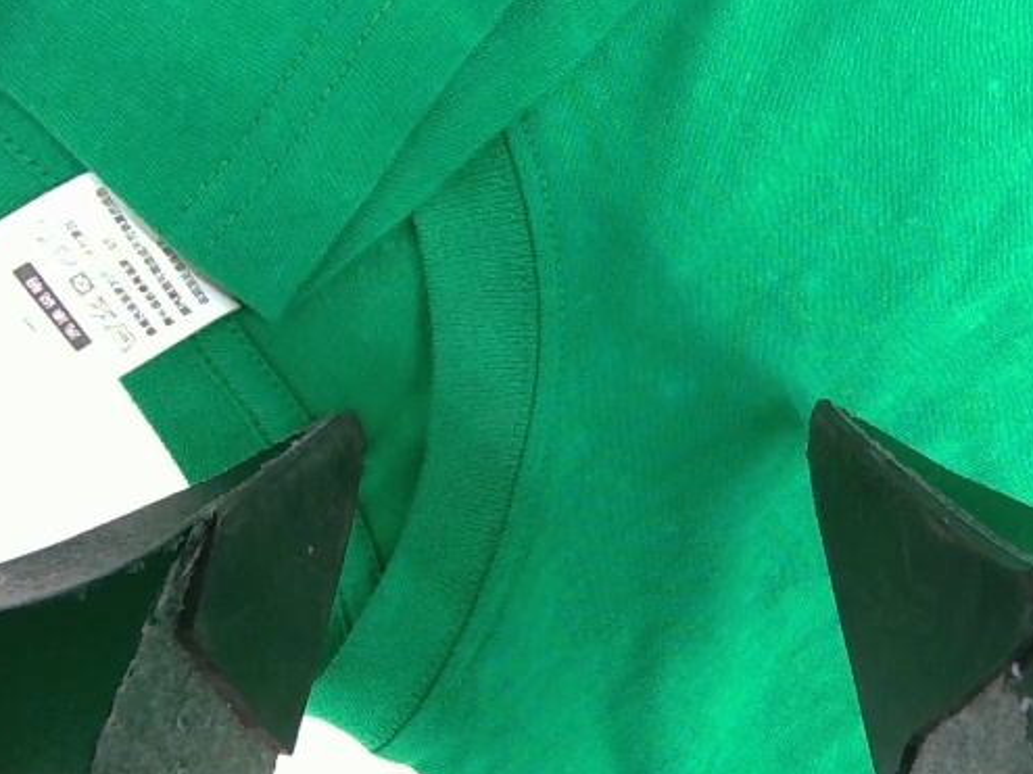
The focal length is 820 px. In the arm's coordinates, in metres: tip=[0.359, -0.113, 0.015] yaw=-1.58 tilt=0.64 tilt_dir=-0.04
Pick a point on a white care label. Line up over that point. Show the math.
White care label: at (107, 295)
Going straight down, the gripper lands at: (580, 430)
Offset right in the picture ≈ -0.080 m
Offset up in the picture ≈ 0.027 m
Picture right, in the arm's axes = (cos(yaw), sin(yaw)) = (cos(-1.58), sin(-1.58)) = (-0.009, -1.000)
Picture up, in the arm's axes = (-sin(yaw), cos(yaw)) = (1.000, -0.009)
Move = offset right × picture right + offset up × picture up = -0.080 × (-0.009, -1.000) + 0.027 × (1.000, -0.009) = (0.028, 0.080) m
Target = tip + move = (0.359, -0.113) + (0.028, 0.080) = (0.387, -0.033) m
Length of the move = √(0.028² + 0.080²) = 0.085 m
Already lined up (within 0.02 m)? 0.085 ≥ 0.02, so no
